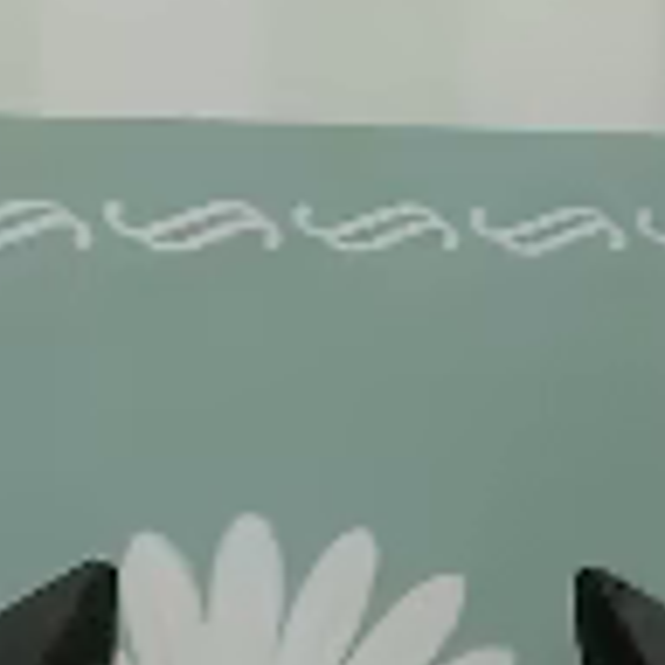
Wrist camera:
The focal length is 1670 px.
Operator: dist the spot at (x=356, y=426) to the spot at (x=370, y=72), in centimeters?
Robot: 6.6 centimeters
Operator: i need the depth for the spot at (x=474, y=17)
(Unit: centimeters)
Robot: 31.1 centimeters
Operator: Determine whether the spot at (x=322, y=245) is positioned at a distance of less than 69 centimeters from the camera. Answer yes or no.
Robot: yes
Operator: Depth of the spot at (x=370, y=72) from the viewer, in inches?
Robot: 12.0 inches
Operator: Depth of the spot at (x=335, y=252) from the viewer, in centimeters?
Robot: 30.8 centimeters
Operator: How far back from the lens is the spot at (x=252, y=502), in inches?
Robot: 12.2 inches
